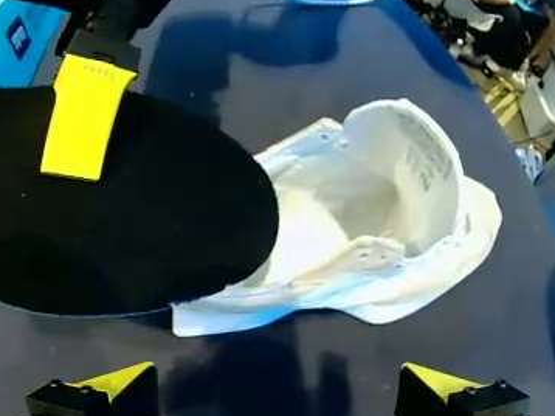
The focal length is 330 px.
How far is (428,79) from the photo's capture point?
15.52 inches

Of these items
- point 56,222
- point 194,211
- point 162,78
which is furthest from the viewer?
point 162,78

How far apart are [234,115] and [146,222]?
243 mm

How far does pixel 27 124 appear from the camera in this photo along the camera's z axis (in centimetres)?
8.5

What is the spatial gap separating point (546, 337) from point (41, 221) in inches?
16.16

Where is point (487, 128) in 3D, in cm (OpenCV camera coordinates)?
(27.7, -11.4, 36.4)

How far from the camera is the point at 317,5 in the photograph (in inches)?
18.35

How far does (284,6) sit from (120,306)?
0.51m

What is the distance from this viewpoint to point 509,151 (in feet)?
1.15

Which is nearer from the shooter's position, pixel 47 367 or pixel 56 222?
pixel 56 222

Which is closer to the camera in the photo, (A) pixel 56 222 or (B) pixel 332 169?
(A) pixel 56 222

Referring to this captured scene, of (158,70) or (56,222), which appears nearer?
(56,222)

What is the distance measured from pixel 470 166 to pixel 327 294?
265mm

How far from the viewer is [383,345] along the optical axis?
9.16 inches

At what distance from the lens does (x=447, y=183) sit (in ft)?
0.42

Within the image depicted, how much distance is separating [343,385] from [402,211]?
13.6cm

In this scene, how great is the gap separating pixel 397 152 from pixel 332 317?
0.14 meters

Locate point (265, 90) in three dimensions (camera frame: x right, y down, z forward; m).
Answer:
(-0.013, -0.131, 0.350)

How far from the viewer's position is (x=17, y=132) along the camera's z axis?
0.08 metres

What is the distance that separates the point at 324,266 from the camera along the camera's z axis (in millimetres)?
152

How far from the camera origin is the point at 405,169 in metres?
0.18

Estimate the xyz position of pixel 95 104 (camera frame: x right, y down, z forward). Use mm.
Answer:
(-59, -36, 93)

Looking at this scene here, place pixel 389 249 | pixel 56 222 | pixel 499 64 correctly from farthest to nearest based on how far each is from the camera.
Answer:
1. pixel 499 64
2. pixel 389 249
3. pixel 56 222
